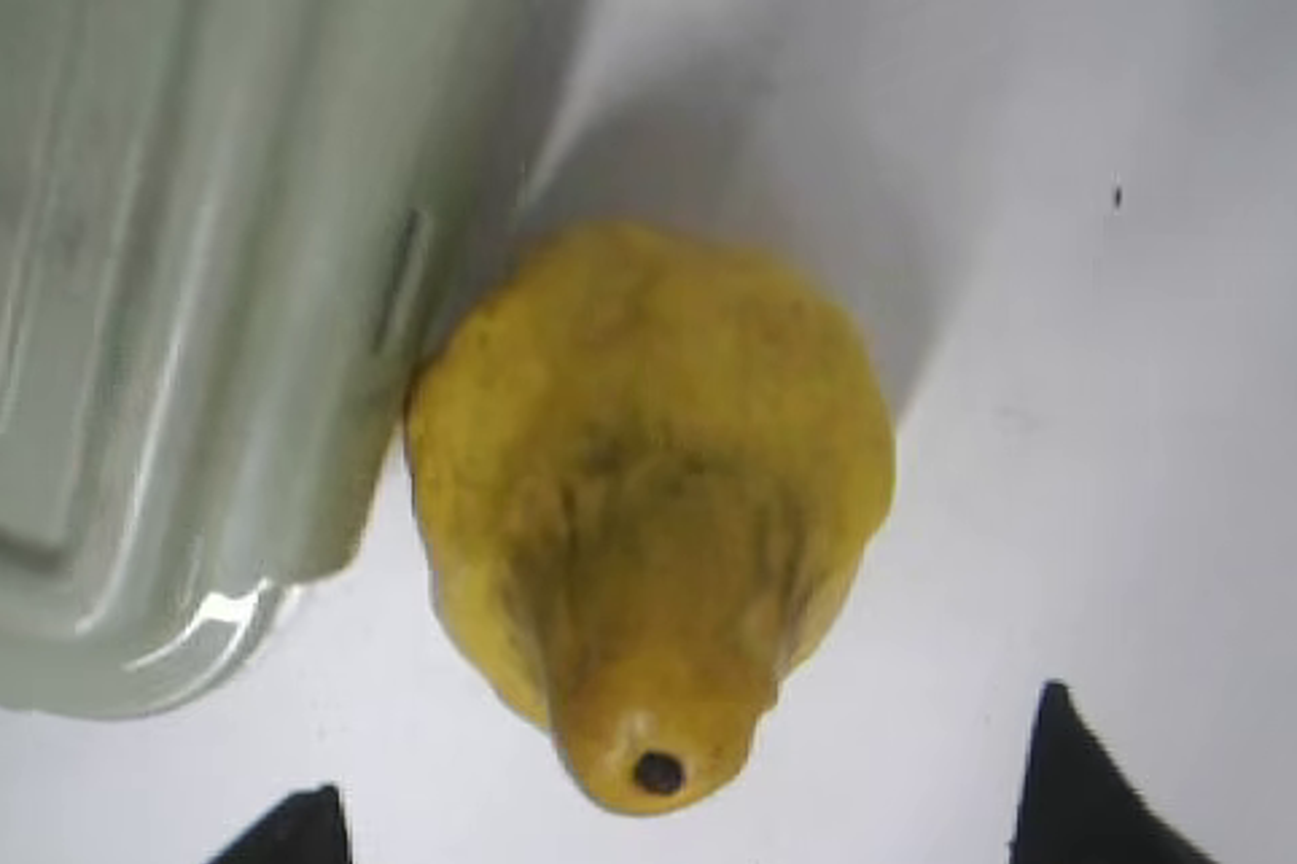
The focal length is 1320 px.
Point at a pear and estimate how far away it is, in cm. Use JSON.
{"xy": [647, 515], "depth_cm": 15.5}
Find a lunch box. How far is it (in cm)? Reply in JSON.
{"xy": [108, 324], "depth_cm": 15.8}
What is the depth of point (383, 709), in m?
0.240
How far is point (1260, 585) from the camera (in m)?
0.223
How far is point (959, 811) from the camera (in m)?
0.241
